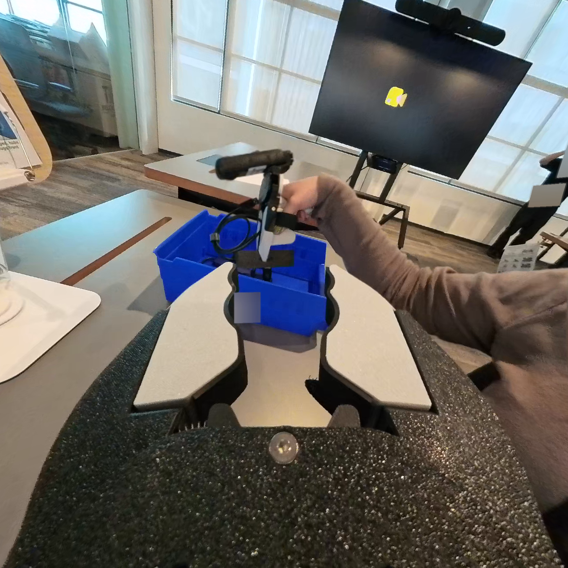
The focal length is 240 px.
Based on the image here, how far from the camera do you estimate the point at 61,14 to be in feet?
9.508

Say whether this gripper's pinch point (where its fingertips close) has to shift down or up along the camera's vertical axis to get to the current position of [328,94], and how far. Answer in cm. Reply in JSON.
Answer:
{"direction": "up", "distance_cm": 176.8}

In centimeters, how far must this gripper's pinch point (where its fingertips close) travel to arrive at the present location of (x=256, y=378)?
25.1

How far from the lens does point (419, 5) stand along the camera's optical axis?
1.804 m

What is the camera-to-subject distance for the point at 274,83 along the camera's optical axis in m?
3.342

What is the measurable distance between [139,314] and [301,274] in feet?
1.128

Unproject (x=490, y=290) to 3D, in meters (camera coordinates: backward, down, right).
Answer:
(-0.345, 0.009, 0.298)

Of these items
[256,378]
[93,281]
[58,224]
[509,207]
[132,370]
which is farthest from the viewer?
[509,207]

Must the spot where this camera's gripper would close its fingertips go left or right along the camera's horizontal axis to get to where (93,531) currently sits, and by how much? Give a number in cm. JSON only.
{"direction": "left", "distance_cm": 3.0}

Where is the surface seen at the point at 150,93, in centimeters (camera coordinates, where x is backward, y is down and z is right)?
(-337.3, -269.9, -188.7)

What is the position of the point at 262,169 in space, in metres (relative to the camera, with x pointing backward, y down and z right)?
(-0.401, -0.193, -0.036)

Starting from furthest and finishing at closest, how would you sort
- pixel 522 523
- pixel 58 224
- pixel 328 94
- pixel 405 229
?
pixel 405 229 > pixel 328 94 > pixel 58 224 > pixel 522 523

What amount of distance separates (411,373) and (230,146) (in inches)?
67.00

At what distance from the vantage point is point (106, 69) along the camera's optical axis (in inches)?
119.65

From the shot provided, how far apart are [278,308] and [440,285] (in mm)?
263

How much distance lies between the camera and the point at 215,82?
11.156ft

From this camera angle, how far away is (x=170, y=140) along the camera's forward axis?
149.17 inches

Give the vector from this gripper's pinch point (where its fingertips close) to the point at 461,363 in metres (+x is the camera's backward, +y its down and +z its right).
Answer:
(-1.430, 0.536, 1.175)

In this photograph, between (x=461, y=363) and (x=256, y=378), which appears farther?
(x=461, y=363)

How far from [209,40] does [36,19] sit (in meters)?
2.024

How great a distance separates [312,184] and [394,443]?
15.40 inches

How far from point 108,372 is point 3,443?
0.960 feet

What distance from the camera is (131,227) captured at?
1.914 feet

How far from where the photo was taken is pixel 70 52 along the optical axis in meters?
2.771

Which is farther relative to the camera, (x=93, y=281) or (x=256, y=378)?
(x=93, y=281)

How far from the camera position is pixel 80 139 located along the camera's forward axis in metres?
3.016

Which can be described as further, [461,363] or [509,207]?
[509,207]
